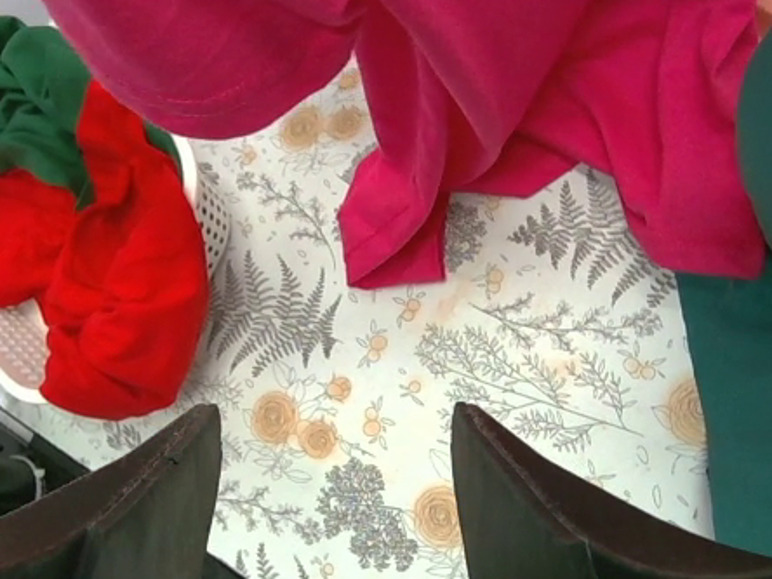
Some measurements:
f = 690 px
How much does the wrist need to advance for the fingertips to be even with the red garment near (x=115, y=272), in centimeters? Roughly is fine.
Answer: 26 centimetres
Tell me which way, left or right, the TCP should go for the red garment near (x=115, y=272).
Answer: left
